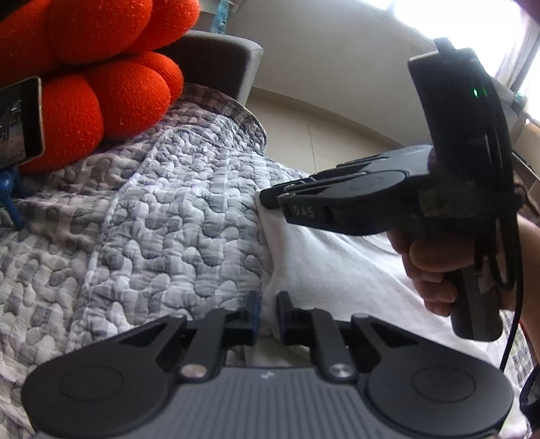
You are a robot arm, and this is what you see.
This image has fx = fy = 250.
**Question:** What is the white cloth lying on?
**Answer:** The grey quilted blanket.

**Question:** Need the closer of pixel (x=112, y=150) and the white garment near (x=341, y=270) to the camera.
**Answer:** The white garment near (x=341, y=270)

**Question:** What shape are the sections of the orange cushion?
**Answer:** They are rounded and bulging, like thick tubes or balls.

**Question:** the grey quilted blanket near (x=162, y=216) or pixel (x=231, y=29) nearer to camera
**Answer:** The grey quilted blanket near (x=162, y=216)

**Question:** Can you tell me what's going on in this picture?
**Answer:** Black grippers, one with a hand holding its handle, are handling a white cloth on a grey quilted blanket, with an orange knotted cushion in the corner.

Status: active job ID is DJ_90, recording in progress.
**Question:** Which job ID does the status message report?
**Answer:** The status message reports job ID DJ_90.

